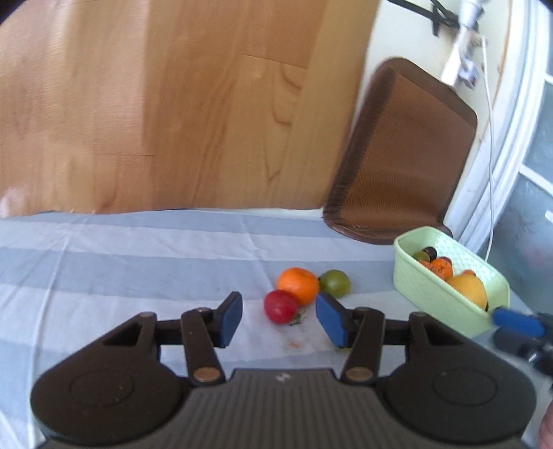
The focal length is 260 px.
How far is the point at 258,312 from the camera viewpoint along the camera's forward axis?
213 millimetres

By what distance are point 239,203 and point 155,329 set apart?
1.023 ft

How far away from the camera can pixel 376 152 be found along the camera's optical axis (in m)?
0.391

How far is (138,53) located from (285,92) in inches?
7.85

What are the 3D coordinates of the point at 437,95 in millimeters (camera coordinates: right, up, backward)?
(275, 254, -346)

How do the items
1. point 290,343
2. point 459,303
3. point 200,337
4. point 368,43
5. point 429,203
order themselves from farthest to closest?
1. point 429,203
2. point 368,43
3. point 459,303
4. point 290,343
5. point 200,337

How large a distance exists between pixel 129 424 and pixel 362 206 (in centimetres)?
46.2

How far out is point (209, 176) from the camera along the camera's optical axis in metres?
0.340

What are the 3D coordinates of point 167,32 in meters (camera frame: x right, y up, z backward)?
(-0.136, 0.241, -0.207)

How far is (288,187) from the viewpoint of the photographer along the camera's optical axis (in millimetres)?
394

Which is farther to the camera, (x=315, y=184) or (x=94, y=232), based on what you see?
(x=315, y=184)

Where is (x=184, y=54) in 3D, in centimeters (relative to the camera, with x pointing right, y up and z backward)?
(-11.7, 21.9, -23.3)

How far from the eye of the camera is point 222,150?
1.067 feet

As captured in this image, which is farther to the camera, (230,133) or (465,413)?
(230,133)

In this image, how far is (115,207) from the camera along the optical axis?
29.7 centimetres

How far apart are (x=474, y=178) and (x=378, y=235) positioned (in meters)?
0.403

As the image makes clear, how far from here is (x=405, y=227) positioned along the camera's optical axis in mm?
492

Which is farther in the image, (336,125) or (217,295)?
(336,125)

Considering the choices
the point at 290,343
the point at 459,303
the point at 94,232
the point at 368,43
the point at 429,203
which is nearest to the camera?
the point at 290,343

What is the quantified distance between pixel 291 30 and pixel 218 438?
0.374 m

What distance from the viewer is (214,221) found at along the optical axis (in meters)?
0.338

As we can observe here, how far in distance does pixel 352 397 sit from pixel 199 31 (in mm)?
349

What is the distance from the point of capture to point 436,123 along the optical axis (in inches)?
15.26
